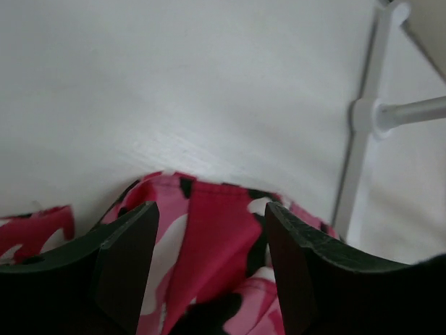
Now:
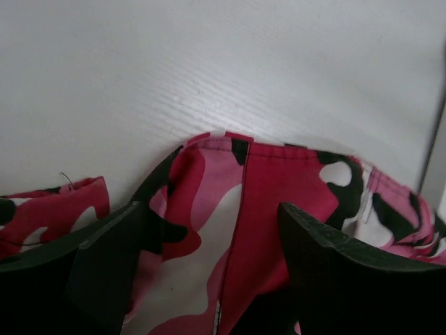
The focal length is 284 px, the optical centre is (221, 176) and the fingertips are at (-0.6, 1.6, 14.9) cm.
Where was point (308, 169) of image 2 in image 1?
[239, 202]
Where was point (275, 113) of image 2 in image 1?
[215, 158]
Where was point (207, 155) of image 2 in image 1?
[159, 190]
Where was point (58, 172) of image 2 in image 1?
[30, 201]
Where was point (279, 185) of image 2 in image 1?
[217, 215]
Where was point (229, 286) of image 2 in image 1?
[174, 291]
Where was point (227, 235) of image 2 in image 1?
[174, 253]
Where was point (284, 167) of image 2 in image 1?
[221, 201]
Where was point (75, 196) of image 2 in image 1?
[47, 220]
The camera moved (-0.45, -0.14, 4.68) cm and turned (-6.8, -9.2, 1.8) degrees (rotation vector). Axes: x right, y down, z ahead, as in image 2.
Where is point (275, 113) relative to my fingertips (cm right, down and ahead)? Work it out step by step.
Same point in image 1: (215, 158)
Lens distortion: small
Without the rotation = (215, 158) rotated by (6.8, 9.2, -1.8) degrees = (260, 123)
Parallax in x = 260 - 275 = -15 px
Pixels from centre = 260 - 221 = 39 px
Depth = (focal length * move right - pixels from centre * move ahead) / parallax = (284 * (-0.45) - 39 * 4.68) / (-15) = (-127.8 - 182.52) / (-15) = -310.32 / (-15) = 20.7 cm
Right of the camera = (x - centre x) * depth / focal length = (275 - 221) * 20.7 / 284 = 3.9 cm
Down from the camera = (y - centre y) * depth / focal length = (113 - 176) * 20.7 / 284 = -4.6 cm
From the fingertips = (right, down, depth) - fingertips = (3.9, -4.6, 20.7) - (-0.6, 1.6, 14.9) = (4.5, -6.2, 5.8) cm
Between the fingers? no
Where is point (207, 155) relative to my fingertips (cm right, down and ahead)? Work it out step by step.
Same point in image 1: (159, 190)
Lens distortion: small
Without the rotation = (159, 190) rotated by (6.8, 9.2, -1.8) degrees = (205, 157)
Parallax in x = 205 - 207 = -2 px, too small to triangulate
Depth ≈ 17.1 cm
Right of the camera = (x - centre x) * depth / focal length = (207 - 221) * 17.1 / 284 = -0.8 cm
Down from the camera = (y - centre y) * depth / focal length = (155 - 176) * 17.1 / 284 = -1.3 cm
From the fingertips = (right, down, depth) - fingertips = (-0.8, -1.3, 17.1) - (-0.6, 1.6, 14.9) = (-0.2, -2.9, 2.2) cm
Between the fingers? no
